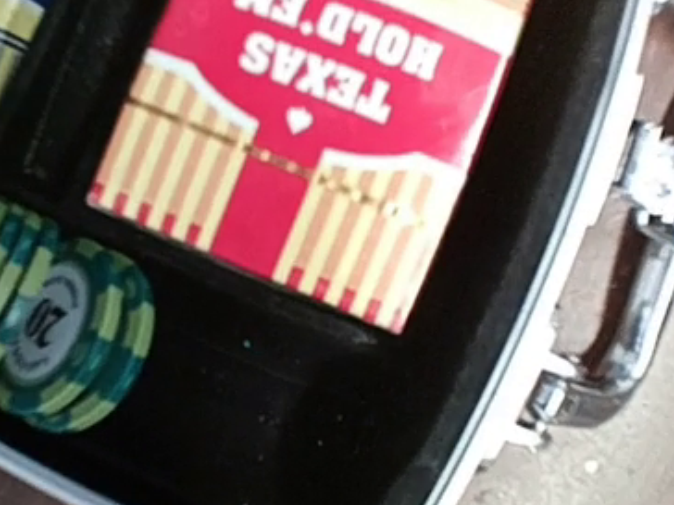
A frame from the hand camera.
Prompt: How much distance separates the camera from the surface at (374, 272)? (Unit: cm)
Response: 11.3 cm

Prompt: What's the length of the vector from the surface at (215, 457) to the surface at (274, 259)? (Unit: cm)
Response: 4.7 cm

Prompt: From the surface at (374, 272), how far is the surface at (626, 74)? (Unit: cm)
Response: 5.9 cm

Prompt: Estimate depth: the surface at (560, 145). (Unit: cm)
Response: 9.9 cm

